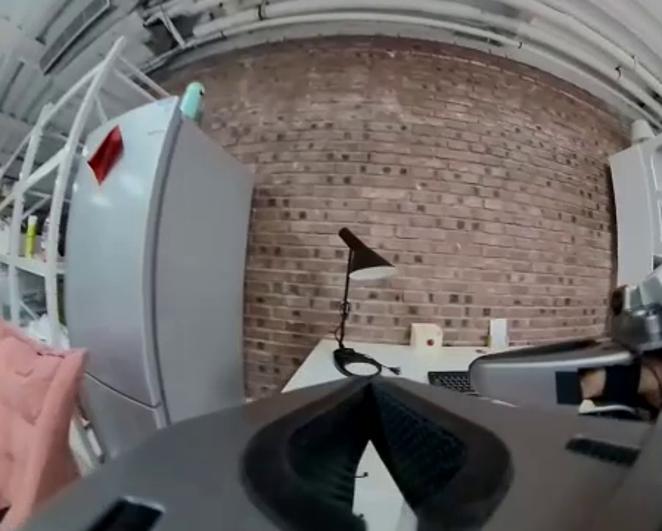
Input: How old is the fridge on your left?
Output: I can't tell its age from a photo.
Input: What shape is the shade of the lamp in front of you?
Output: The lamp's shade is roughly cone-shaped.
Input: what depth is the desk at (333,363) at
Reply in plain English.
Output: The camera is 73.5 cm from the desk at (333,363).
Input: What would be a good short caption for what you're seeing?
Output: Desk lamp by a brick wall
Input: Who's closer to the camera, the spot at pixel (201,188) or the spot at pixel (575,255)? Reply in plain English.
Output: Closer: the spot at pixel (201,188)
